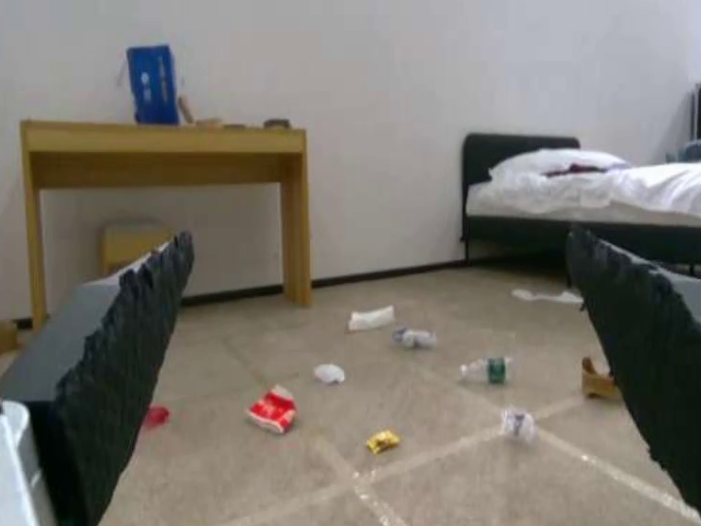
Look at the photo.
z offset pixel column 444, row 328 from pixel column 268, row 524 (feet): 4.2
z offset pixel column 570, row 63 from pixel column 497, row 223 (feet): 2.6
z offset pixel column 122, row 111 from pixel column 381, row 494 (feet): 5.1
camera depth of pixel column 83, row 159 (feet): 7.5
